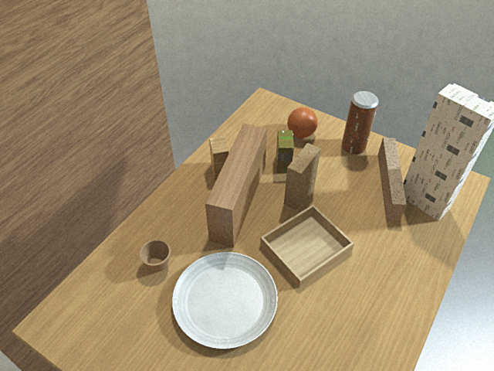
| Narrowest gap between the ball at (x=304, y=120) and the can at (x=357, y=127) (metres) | 0.059 |
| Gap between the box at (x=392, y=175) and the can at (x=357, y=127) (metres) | 0.027 |
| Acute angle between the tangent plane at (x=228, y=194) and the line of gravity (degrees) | 90 |
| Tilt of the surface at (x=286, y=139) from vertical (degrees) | 90 |
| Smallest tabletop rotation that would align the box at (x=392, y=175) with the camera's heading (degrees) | 5 |
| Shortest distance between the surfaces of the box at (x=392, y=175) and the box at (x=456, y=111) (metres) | 0.005 |
